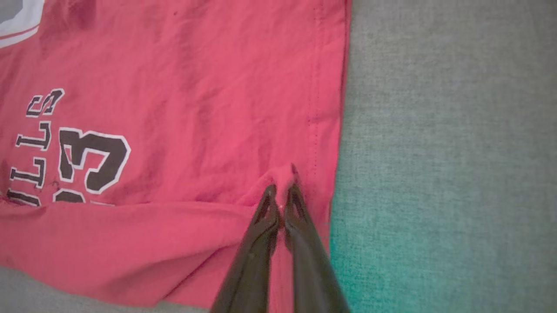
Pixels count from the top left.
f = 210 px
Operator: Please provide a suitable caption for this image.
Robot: A gripper at the edge of a partly folded red jersey.
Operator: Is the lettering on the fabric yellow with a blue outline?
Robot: No, the lettering is black with a white outline.
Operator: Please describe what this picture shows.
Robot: A red jersey with black and white lettering lies partly folded on a greyish-green surface, with the dark jaws of a gripper at its edge.
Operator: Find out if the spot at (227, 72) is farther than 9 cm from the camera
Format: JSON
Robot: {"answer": true}
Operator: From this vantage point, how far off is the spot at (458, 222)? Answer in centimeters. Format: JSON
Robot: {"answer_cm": 10.0}
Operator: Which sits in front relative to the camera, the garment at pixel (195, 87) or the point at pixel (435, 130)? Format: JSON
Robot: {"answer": "point at pixel (435, 130)"}
